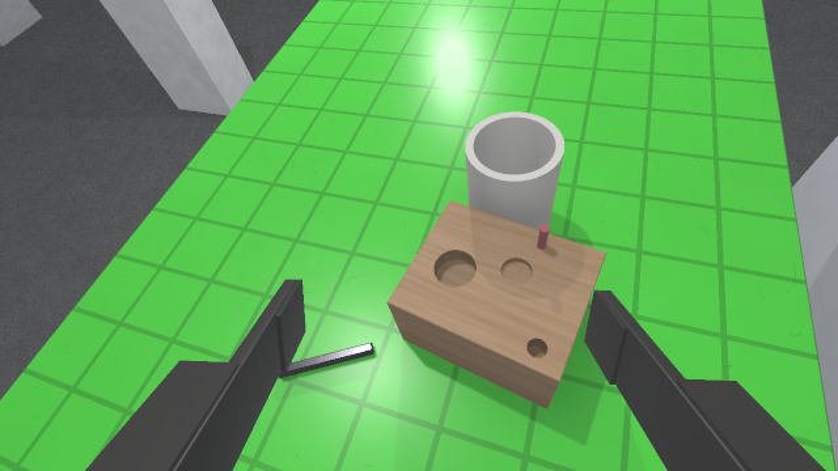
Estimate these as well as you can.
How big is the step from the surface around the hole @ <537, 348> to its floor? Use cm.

1

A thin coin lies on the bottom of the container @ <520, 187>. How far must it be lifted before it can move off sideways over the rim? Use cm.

8

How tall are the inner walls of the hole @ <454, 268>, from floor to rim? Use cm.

1

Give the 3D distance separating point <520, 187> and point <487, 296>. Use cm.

7

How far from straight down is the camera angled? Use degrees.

35

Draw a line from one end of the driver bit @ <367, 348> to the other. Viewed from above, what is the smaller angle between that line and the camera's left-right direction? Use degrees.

12

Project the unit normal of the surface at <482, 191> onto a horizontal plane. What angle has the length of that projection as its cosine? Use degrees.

0

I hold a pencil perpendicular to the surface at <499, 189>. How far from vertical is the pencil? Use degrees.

90

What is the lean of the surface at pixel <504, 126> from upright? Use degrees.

1

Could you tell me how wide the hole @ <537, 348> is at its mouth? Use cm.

1

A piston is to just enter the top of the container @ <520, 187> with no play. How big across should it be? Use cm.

5

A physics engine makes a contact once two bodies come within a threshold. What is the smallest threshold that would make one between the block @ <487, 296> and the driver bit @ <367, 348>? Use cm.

2

